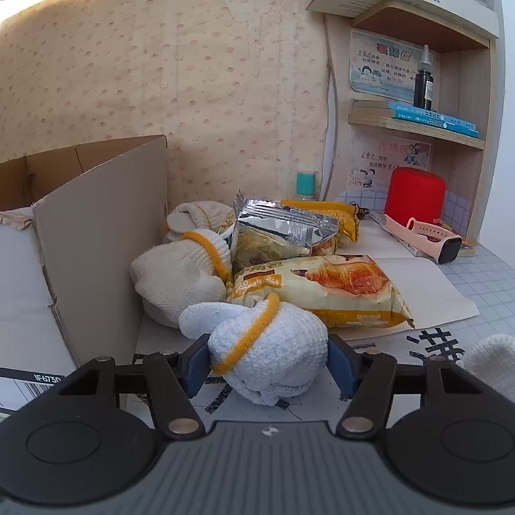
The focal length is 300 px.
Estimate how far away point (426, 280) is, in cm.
26.5
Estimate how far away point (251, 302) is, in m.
0.174
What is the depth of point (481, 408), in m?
0.055
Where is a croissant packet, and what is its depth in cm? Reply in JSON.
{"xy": [321, 289], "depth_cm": 17.4}
